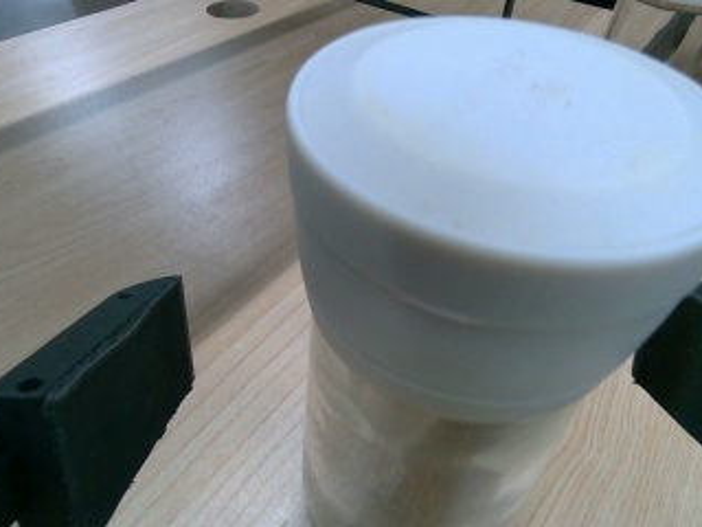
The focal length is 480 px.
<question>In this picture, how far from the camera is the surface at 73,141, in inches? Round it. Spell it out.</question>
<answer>eleven inches</answer>
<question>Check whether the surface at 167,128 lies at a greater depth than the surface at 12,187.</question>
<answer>yes</answer>
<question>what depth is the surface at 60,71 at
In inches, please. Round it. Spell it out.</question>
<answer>fourteen inches</answer>
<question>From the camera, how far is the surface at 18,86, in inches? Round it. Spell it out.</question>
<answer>thirteen inches</answer>
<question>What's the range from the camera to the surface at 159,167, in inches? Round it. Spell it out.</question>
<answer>eleven inches</answer>
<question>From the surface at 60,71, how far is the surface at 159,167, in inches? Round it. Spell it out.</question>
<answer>six inches</answer>
